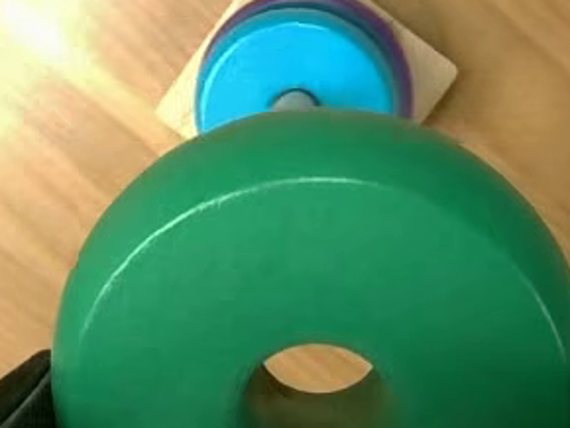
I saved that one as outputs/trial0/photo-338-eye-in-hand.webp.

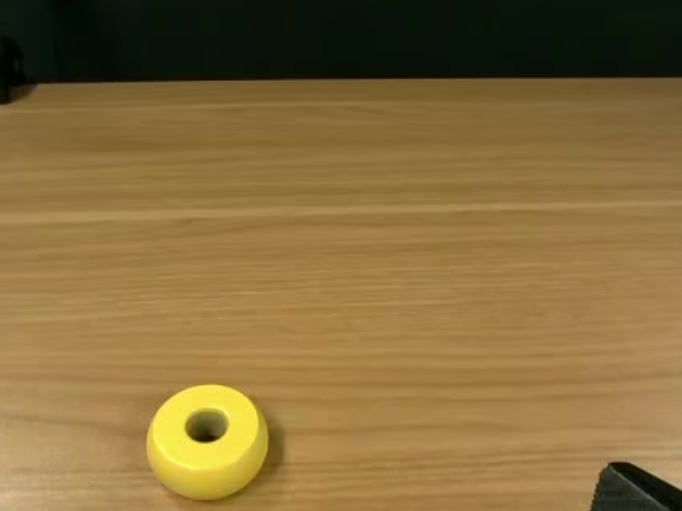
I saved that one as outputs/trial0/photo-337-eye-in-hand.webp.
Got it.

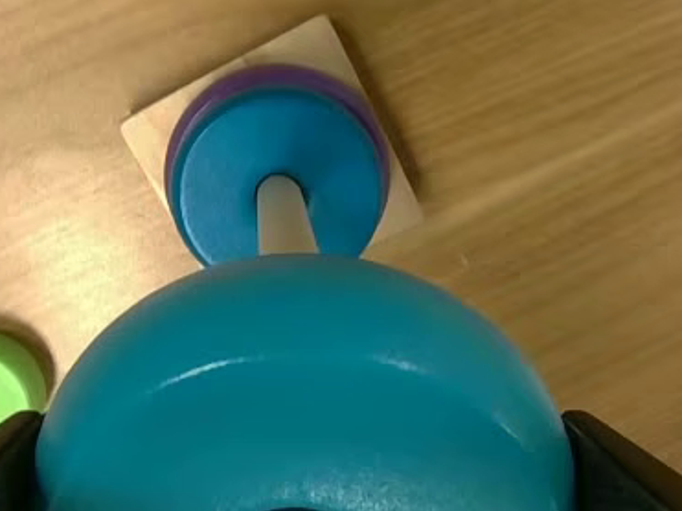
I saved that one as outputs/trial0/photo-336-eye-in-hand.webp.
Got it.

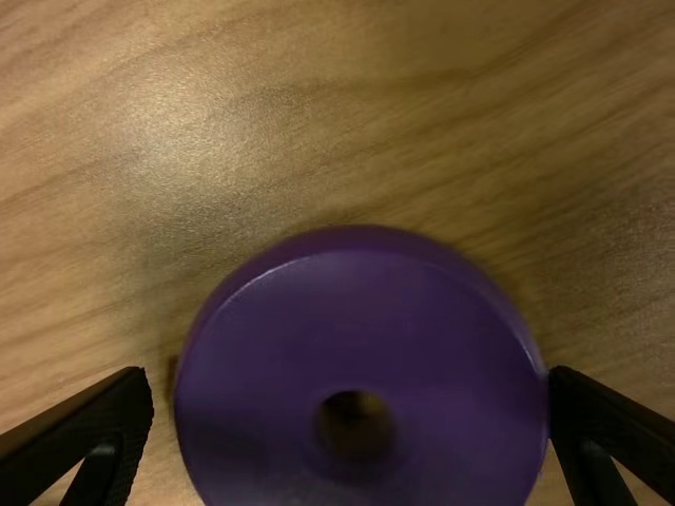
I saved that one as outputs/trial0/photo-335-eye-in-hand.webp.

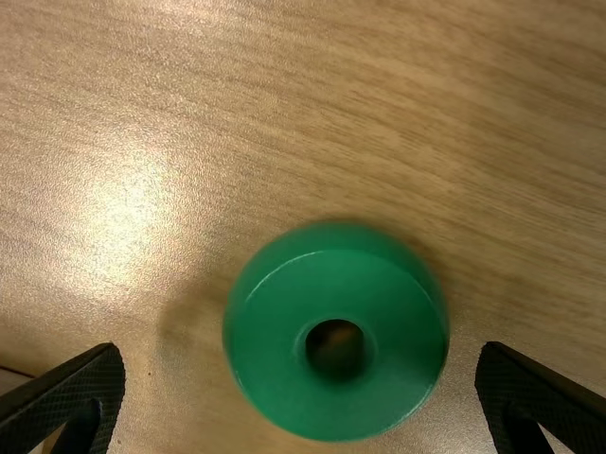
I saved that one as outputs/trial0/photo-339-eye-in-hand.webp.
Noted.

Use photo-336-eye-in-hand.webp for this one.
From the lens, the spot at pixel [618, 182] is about 0.298 metres away.
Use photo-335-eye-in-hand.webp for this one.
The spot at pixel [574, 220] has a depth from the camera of 0.088 metres.
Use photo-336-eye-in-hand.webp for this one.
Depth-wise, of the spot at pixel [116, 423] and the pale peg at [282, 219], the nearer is the spot at pixel [116, 423].
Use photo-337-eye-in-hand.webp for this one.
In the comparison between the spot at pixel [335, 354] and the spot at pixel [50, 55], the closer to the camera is the spot at pixel [335, 354].
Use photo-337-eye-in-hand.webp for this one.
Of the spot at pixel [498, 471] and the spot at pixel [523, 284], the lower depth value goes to the spot at pixel [498, 471].
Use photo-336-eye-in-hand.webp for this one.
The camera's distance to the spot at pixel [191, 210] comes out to 0.223 metres.
